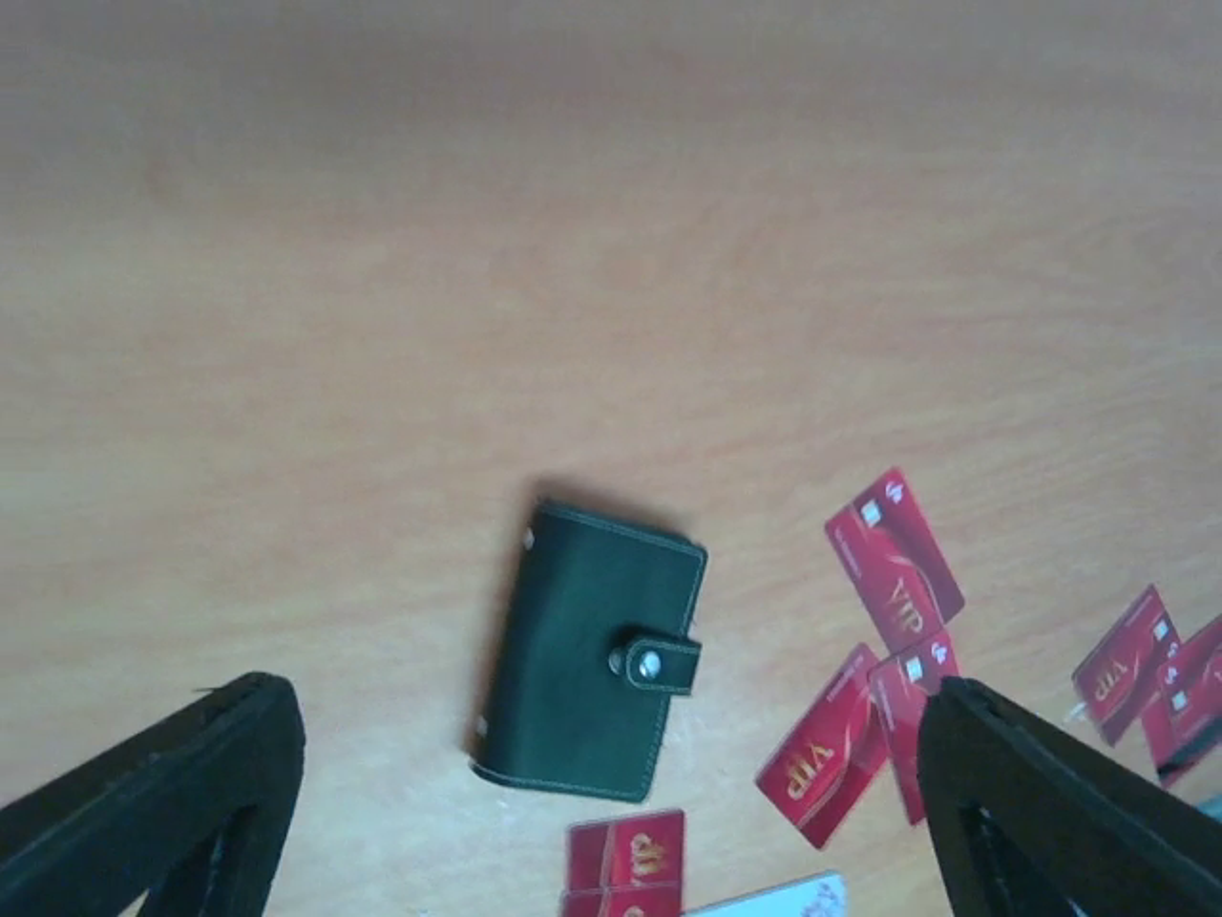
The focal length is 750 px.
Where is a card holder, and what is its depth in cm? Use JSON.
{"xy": [596, 658], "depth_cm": 28.7}
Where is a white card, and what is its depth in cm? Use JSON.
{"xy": [821, 889], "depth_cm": 34.8}
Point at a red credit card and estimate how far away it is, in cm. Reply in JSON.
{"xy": [1117, 677], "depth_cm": 42.7}
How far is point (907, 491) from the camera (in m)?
0.370
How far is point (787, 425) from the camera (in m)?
0.344
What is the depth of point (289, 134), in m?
0.266
